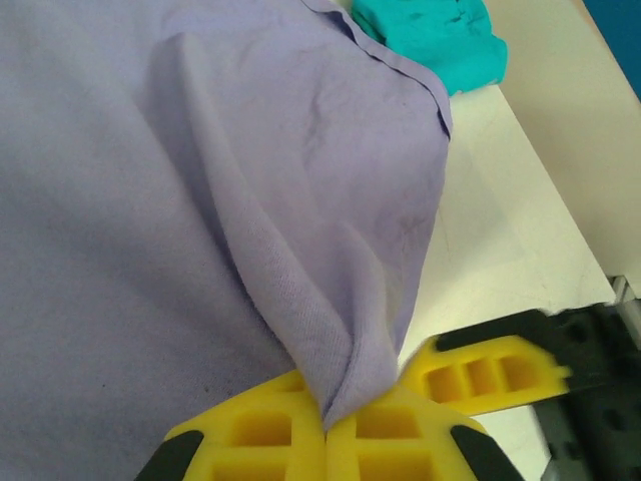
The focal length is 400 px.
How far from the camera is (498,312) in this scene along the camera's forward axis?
0.406m

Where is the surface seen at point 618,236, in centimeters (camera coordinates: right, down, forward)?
(46.9, -0.5, 61.5)

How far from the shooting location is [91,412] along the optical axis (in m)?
0.189

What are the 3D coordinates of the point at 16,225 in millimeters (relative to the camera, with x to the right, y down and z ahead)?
(-153, -7, 196)

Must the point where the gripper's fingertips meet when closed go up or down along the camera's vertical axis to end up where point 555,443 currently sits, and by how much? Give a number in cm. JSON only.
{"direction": "down", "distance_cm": 4.3}

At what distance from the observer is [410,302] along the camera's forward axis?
33.5 cm

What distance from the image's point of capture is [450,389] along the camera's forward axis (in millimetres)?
125

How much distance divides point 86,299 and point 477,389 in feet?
0.620

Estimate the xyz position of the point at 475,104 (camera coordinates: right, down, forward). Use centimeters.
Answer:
(20.7, -18.1, 52.6)

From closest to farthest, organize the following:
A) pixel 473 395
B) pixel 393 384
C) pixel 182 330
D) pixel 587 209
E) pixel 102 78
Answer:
pixel 393 384 → pixel 473 395 → pixel 182 330 → pixel 102 78 → pixel 587 209

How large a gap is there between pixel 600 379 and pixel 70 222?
24.2 cm

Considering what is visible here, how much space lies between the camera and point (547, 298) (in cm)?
47.3

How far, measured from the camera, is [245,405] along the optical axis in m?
0.072

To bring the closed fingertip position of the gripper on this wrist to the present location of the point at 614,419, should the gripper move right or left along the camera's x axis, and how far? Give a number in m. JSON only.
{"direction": "right", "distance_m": 0.091}

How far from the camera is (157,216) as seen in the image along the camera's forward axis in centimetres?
22.5

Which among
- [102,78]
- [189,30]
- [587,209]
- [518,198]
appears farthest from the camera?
[587,209]

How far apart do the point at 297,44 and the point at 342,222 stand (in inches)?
6.89

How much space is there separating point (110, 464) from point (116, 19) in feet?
0.883

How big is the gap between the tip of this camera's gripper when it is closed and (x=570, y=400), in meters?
0.100

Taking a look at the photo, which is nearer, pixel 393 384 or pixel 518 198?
pixel 393 384

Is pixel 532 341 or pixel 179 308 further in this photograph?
pixel 179 308

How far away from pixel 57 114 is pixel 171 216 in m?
0.087

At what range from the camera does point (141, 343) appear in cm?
20.9

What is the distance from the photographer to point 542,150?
0.633 m

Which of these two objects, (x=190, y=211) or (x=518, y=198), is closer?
(x=190, y=211)

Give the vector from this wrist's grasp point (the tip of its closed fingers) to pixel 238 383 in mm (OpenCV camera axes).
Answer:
(-48, 47, 130)

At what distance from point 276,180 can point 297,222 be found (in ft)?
0.116
